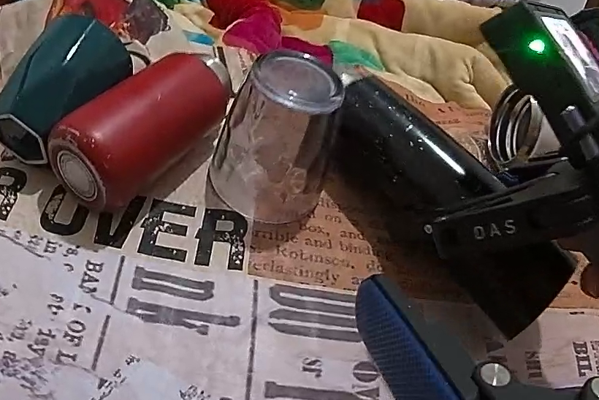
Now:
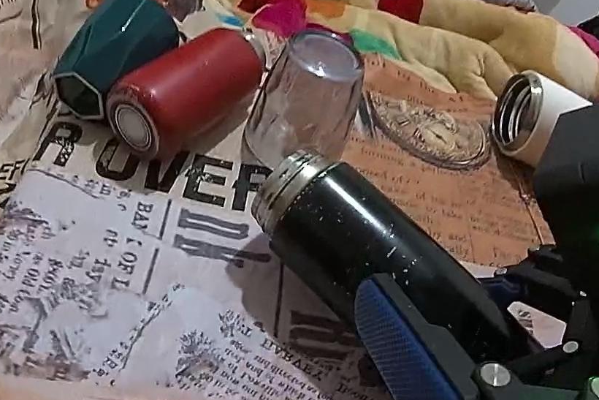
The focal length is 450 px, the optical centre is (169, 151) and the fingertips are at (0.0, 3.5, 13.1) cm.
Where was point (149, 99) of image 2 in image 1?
[91, 144]
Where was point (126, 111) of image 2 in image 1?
[67, 157]
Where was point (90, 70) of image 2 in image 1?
[28, 111]
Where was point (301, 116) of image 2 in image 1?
[271, 152]
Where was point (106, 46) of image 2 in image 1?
[46, 82]
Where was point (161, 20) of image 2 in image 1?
[110, 49]
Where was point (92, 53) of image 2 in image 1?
[31, 91]
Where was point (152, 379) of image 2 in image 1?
out of view
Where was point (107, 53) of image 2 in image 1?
[47, 91]
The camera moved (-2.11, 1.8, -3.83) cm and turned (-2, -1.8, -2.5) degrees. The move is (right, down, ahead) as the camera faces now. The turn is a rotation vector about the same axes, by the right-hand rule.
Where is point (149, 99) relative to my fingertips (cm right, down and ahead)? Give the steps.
In image 1: (91, 144)
Lens distortion: small
Without the rotation = (91, 144) rotated by (2, 1.8, 2.5) degrees = (106, 125)
Shift in x = 106 - 149 = -43 px
Pixels from centre = 106 - 169 = -63 px
Depth = (focal length · move right - pixels from centre · move ahead) / shift = (450 · (-2.11) - (-63) · (-3.83)) / (-43) = (-949.5 - 241.29) / (-43) = -1190.79 / (-43) = 27.7 cm
Right of the camera = (x - centre x) · depth / focal length = (149 - 169) · 27.7 / 450 = -1.2 cm
Down from the camera = (y - centre y) · depth / focal length = (99 - 151) · 27.7 / 450 = -3.2 cm
From the fingertips = (right, down, depth) - fingertips = (-1.2, -3.2, 27.7) - (0.0, 3.5, 13.1) = (-1.2, -6.7, 14.6) cm
Between the fingers? no
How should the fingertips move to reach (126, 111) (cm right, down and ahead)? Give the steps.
In image 1: (67, 157)
Lens distortion: small
Without the rotation = (67, 157) rotated by (2, 1.8, 2.5) degrees = (82, 137)
Shift in x = 82 - 126 = -44 px
Pixels from centre = 82 - 169 = -87 px
Depth = (focal length · move right - pixels from centre · move ahead) / shift = (450 · (-2.11) - (-87) · (-3.83)) / (-44) = (-949.5 - 333.21) / (-44) = -1282.71 / (-44) = 29.2 cm
Right of the camera = (x - centre x) · depth / focal length = (126 - 169) · 29.2 / 450 = -2.8 cm
Down from the camera = (y - centre y) · depth / focal length = (111 - 151) · 29.2 / 450 = -2.6 cm
From the fingertips = (right, down, depth) - fingertips = (-2.8, -2.6, 29.2) - (0.0, 3.5, 13.1) = (-2.8, -6.1, 16.1) cm
Between the fingers? no
